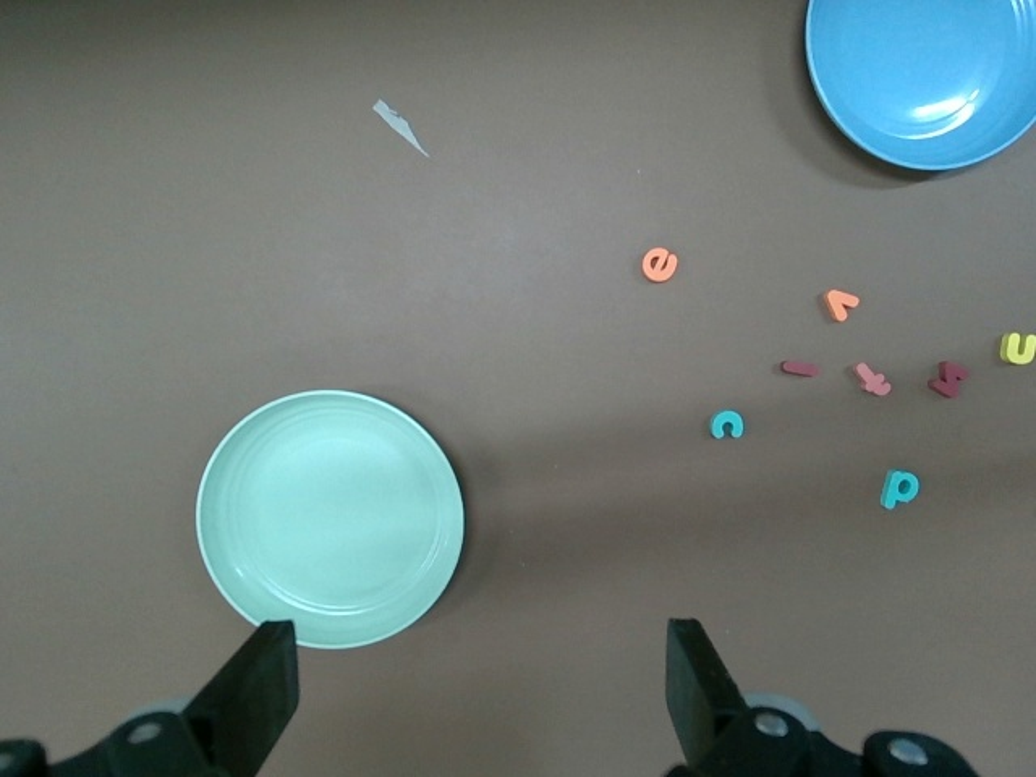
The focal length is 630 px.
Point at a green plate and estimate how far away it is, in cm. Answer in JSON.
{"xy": [332, 510], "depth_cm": 48.2}
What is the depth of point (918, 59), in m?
0.47
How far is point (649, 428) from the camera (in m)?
0.49
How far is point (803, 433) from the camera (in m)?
0.50
